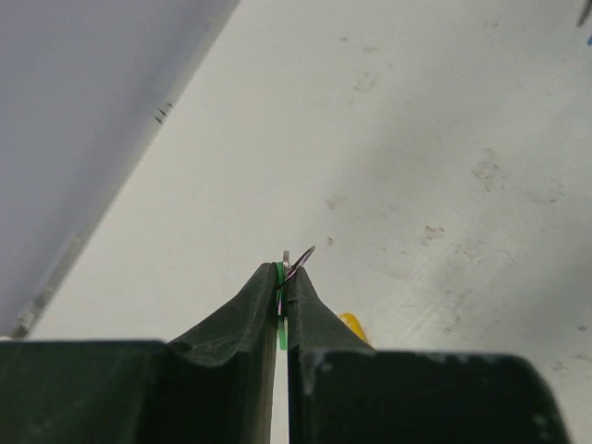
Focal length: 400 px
Query: Need the farther of point (10, 128) and point (138, 171) from the camera.
Result: Point (138, 171).
Query: Measure point (110, 66) to point (520, 201), straight line. Answer in centimeters.
Result: 46.4 centimeters.
Query: How much distance separates the camera from point (520, 201), in centimeters?
Result: 31.7 centimeters.
Query: Could you tell me how far apart point (138, 171) and point (80, 104) really are, in centimeters?
Result: 10.3 centimeters.
Query: How far off is point (110, 66) from whoever took this picture, in centimeters?
Result: 47.9 centimeters.
Query: From this vantage point, how far off is point (88, 332), in centimeters?
Result: 53.8 centimeters.
Query: How far does the camera sit from point (80, 104), in centimeters?
Result: 48.3 centimeters.
Query: Estimate how far from the lens point (179, 296) is. Answer in centimeters.
Result: 47.1 centimeters.
